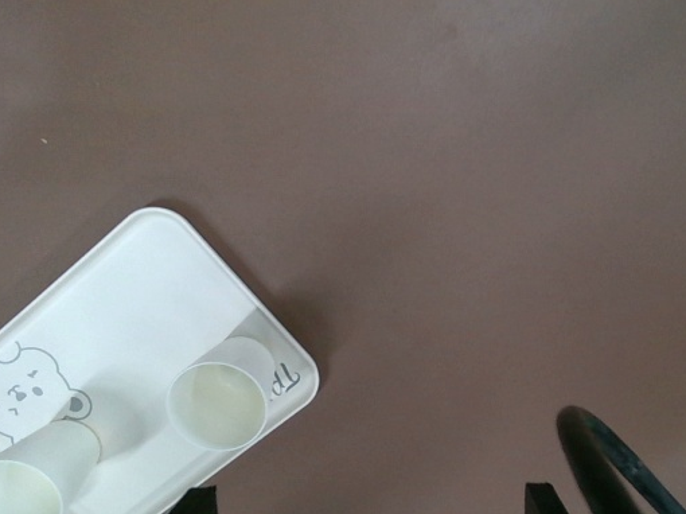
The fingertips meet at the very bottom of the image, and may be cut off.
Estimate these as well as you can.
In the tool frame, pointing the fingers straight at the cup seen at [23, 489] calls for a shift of 29.1 centimetres to the left and 11.7 centimetres down.
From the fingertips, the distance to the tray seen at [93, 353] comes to 40.2 centimetres.
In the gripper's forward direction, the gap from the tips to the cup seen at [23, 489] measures 23.8 centimetres.
